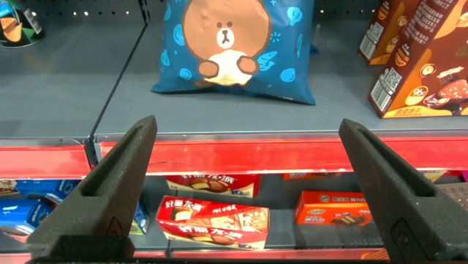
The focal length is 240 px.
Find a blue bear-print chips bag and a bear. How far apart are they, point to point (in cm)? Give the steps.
Blue bear-print chips bag: pixel (236, 41), depth ≈ 24.4 cm
Bear: pixel (227, 25), depth ≈ 23.5 cm
Gap across the image ≈ 1.6 cm
Depth gap = 24.4 − 23.5 = 0.9 cm
Distance = √(gap across the image² + depth gap²) = √(1.6² + 0.9²) = 1.8 cm
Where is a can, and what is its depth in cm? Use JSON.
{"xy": [22, 33], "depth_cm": 38.5}
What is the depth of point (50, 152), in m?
0.261
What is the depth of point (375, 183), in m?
0.092
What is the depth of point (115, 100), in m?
0.299
